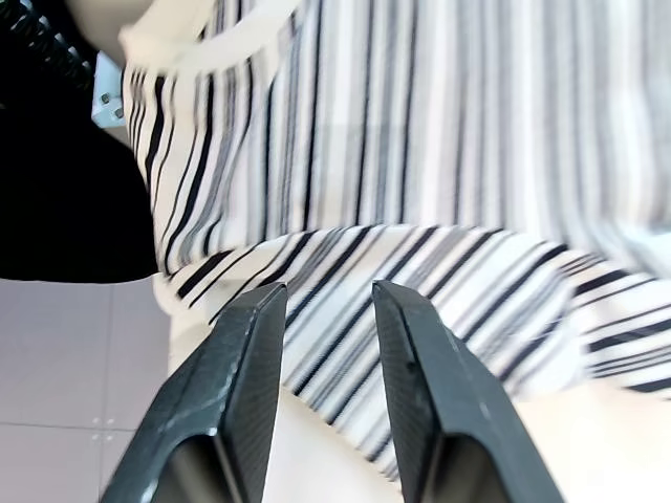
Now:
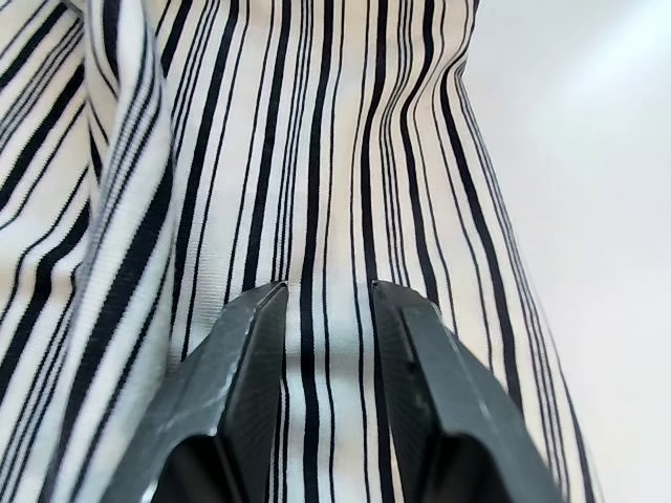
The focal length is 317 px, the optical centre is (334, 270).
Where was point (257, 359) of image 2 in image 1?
on the gripper
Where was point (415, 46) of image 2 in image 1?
out of view
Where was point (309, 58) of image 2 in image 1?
out of view
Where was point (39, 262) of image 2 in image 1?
out of view
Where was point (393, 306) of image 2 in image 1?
on the gripper
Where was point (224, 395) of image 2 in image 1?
on the gripper
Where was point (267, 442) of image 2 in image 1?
on the gripper
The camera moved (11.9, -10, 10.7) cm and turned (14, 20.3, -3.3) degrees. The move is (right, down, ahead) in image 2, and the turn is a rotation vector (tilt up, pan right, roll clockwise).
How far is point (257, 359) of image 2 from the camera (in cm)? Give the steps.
Same point in image 1: it moves with the camera, so can't triangulate
Depth by eye: about 6.8 cm
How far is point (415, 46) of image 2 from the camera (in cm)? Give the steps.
Same point in image 1: out of view, so can't triangulate
Depth by eye: about 13.8 cm
